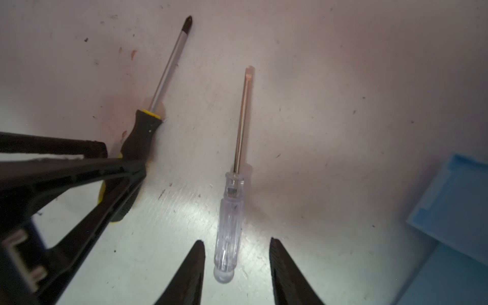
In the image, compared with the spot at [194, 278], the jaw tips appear higher.
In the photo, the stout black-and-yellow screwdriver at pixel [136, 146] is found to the left of the gripper.
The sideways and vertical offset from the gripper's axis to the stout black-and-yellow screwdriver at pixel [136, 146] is 7.0 cm to the left and 3.4 cm up.
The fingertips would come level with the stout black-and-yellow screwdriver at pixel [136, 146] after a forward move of 5.3 cm.
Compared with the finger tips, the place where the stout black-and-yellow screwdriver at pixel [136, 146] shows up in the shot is higher.
